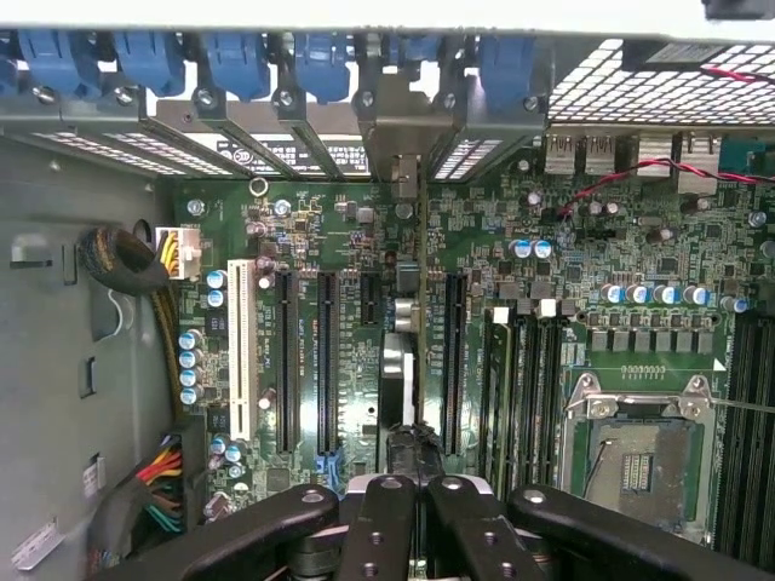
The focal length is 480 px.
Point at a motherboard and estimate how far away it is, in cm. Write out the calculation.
Position in the image: (572, 335)
Edges: (181, 325), (731, 363)
Apparent size = √((731 - 181)² + (363 - 325)²) = 551 px
Actual size ≈ 27.3 cm
Distance = focal length · actual size / apparent size = 480 · 27.3 / 551 = 23.8 cm
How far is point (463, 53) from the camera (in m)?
0.112
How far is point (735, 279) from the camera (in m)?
0.230
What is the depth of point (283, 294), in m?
0.227
